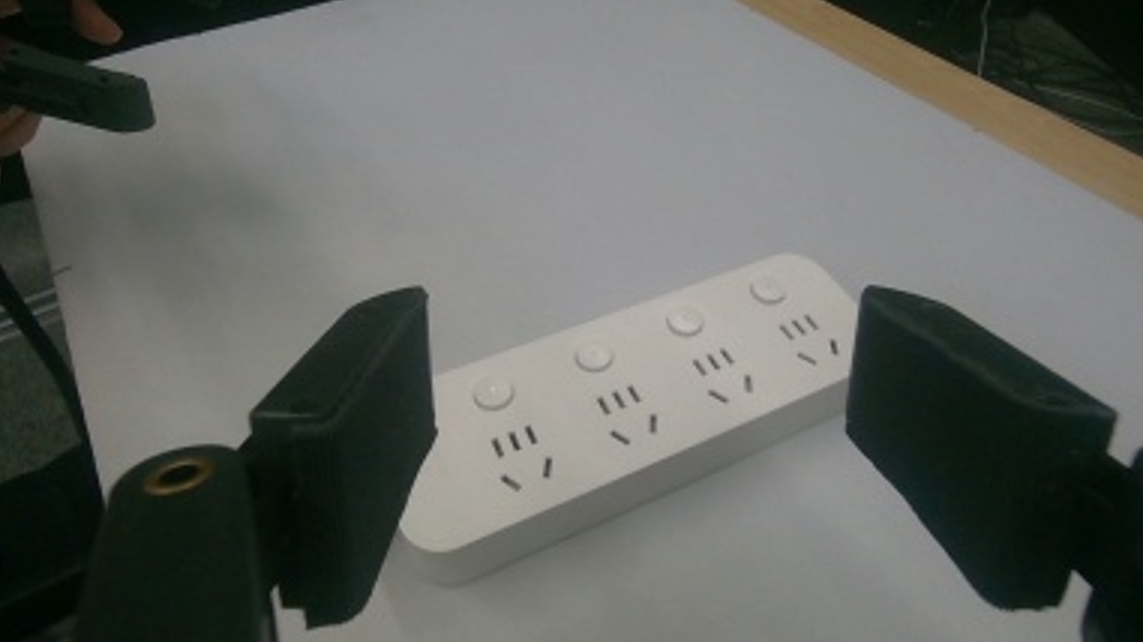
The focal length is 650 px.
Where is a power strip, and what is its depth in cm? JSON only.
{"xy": [607, 412], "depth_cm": 24.6}
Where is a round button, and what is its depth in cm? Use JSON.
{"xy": [493, 391], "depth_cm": 24.9}
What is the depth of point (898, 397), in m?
0.089
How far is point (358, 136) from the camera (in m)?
0.410
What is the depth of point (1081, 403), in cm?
6.7
